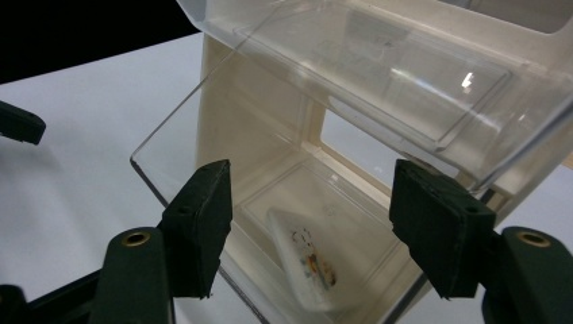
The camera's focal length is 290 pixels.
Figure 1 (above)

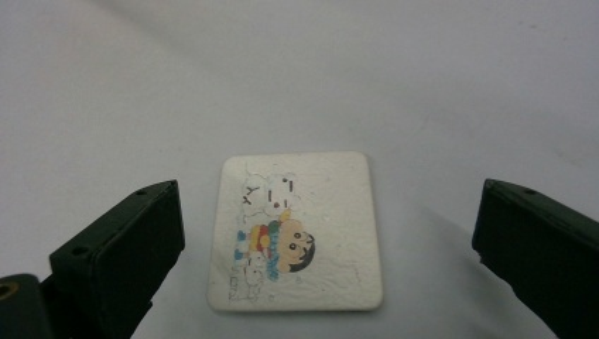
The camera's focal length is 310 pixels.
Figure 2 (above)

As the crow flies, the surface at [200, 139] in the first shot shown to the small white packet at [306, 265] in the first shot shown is 10.2 centimeters.
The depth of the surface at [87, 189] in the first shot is 22.0 centimeters.
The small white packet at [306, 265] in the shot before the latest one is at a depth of 18.7 centimeters.
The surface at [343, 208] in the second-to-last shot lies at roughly 22.3 centimeters from the camera.
